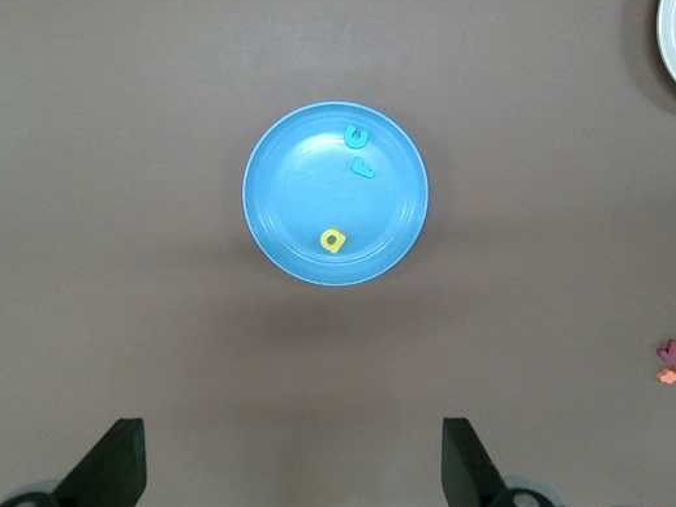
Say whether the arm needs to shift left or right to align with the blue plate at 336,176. Right
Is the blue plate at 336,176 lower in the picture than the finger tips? No
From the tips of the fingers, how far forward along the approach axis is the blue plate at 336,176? About 40.0 centimetres
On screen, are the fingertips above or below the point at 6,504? Above
